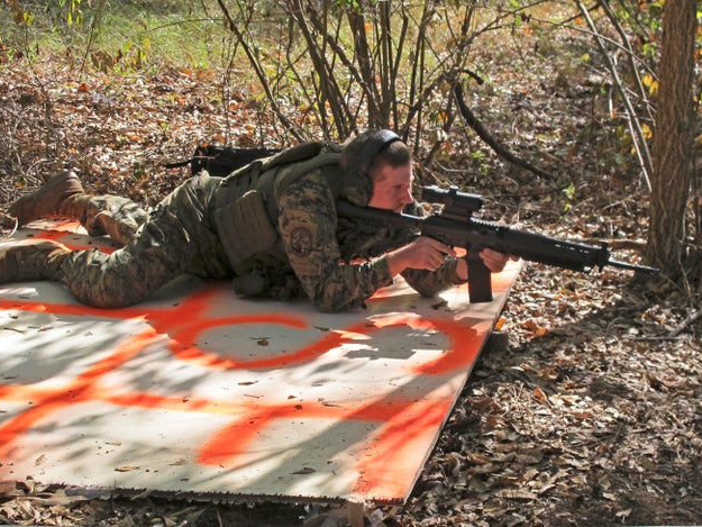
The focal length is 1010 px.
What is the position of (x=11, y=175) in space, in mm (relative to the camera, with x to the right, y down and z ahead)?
(-2575, -665, 7716)

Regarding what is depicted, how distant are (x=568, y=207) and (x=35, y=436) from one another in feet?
14.6

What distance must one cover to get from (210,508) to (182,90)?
683 cm

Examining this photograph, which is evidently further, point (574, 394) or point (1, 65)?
point (1, 65)

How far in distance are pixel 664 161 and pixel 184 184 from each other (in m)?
2.64

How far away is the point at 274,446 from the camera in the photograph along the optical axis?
12.6 ft

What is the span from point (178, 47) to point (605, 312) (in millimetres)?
6686

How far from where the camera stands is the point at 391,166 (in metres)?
5.08

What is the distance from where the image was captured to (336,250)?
5.13 m

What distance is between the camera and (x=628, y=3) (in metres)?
9.32

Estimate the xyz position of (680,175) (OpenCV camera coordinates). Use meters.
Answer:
(1.77, -0.47, 5.45)

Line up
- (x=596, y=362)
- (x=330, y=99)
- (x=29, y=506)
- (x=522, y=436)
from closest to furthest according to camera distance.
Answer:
1. (x=29, y=506)
2. (x=522, y=436)
3. (x=596, y=362)
4. (x=330, y=99)

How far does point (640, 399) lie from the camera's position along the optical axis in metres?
4.47

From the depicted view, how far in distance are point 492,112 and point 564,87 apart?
1137 millimetres

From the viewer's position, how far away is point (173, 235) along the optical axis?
18.1 feet

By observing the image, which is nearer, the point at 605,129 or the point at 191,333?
the point at 191,333

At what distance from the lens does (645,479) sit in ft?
12.4

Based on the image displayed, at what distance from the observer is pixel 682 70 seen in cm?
530

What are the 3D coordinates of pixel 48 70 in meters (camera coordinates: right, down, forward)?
(-2.94, -1.88, 9.87)

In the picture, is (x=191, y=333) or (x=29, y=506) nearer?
(x=29, y=506)

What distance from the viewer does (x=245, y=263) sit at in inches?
220

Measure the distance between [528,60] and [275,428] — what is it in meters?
7.92

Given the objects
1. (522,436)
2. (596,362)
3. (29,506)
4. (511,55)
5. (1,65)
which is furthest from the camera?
(511,55)
